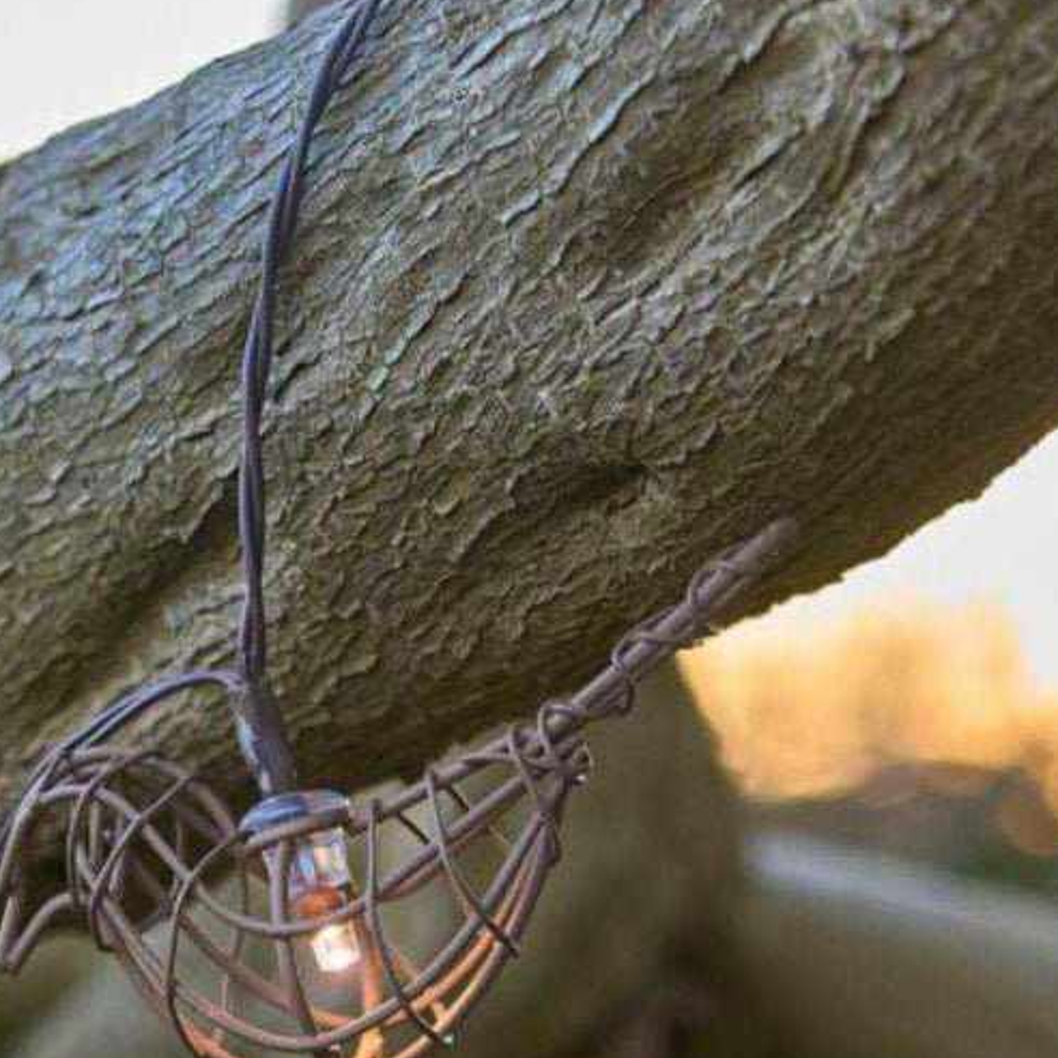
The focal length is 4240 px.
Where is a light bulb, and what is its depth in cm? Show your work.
Position in the image: (325, 897)
Opposite edges: (312, 837), (340, 973)
Span in pixels = √((340 − 312)² + (973 − 837)²) = 139 px
Physical span ≈ 1.7 cm
Distance from the camera = focal length × physical span ÷ span in pixels = 4240 × 1.7 ÷ 139 = 51.9 cm
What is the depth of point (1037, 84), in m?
0.51
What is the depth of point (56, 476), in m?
0.61
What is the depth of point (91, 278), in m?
0.60
